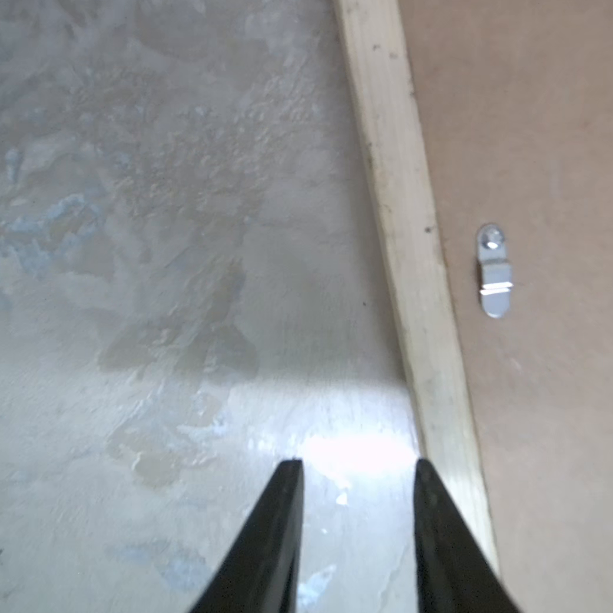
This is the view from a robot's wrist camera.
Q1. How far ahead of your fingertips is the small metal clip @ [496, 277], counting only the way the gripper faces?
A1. 0.030m

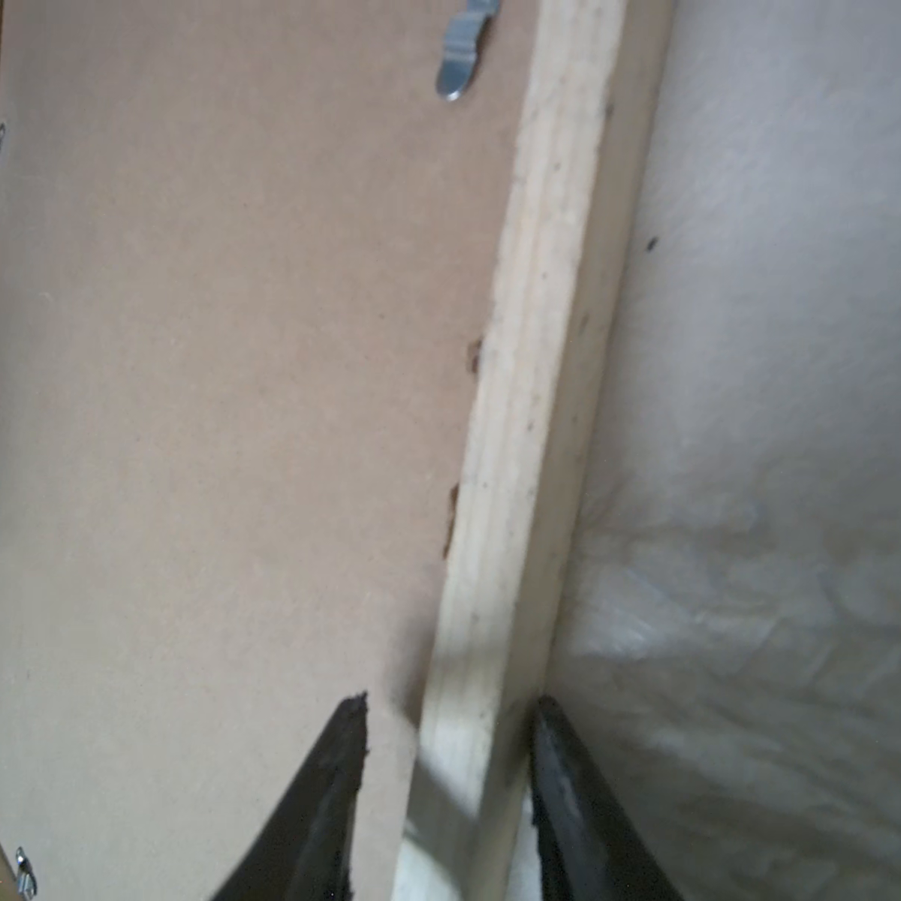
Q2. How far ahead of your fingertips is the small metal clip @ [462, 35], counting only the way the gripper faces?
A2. 0.061m

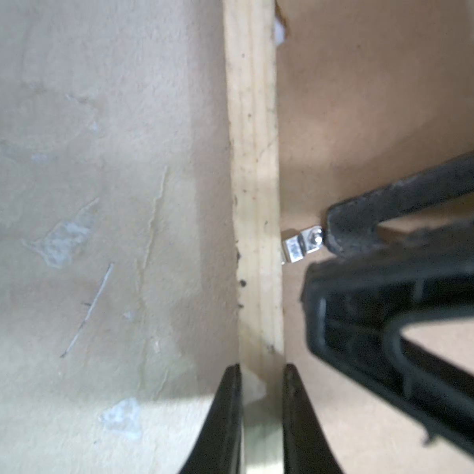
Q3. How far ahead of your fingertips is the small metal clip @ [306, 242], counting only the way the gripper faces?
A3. 0.027m

